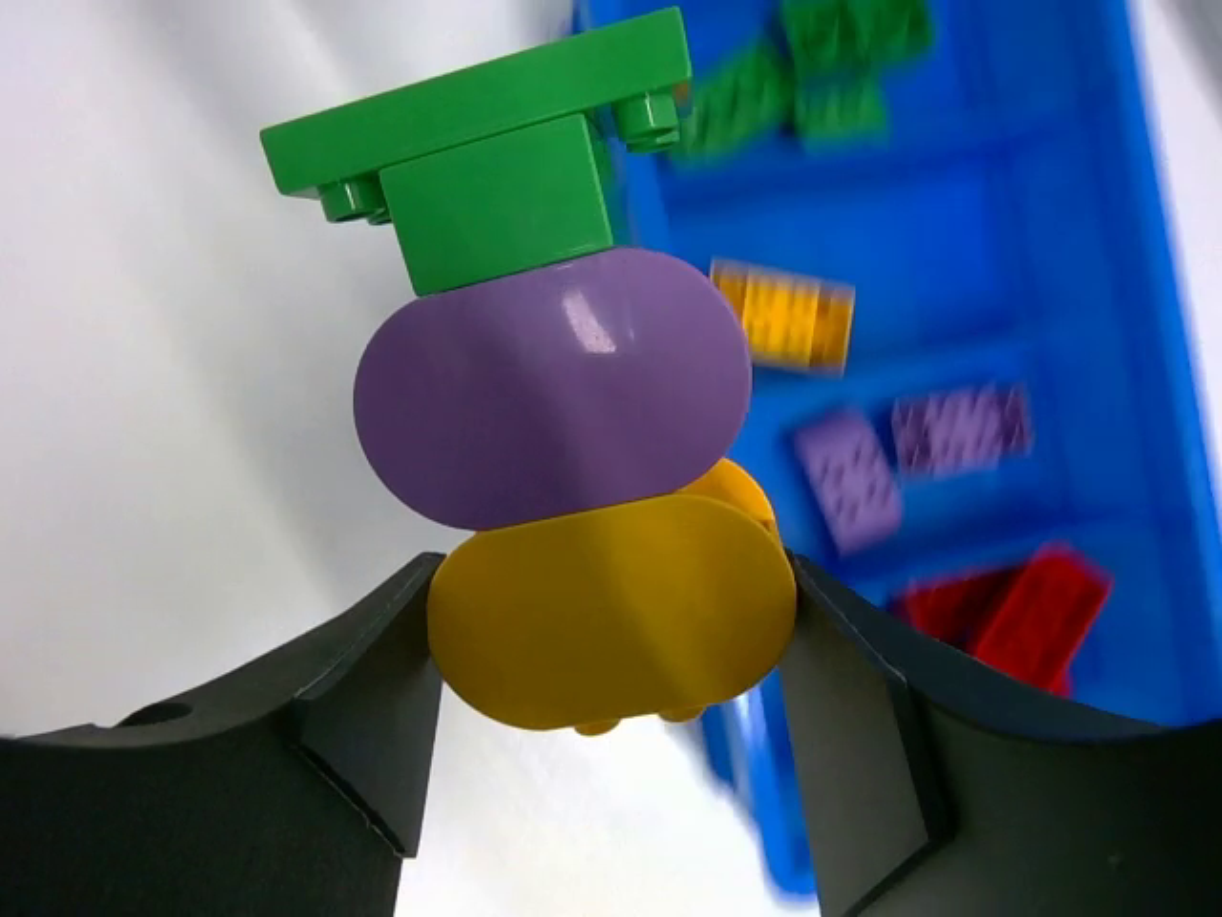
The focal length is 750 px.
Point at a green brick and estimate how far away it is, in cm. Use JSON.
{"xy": [510, 201], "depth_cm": 10.7}
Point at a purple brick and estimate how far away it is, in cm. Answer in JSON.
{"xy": [842, 457], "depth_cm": 31.2}
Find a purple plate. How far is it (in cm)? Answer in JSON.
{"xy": [583, 383], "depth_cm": 11.2}
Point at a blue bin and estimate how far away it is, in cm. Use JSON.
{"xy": [995, 230], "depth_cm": 34.5}
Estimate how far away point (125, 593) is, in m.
0.289
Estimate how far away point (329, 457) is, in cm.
30.2
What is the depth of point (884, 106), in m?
0.316
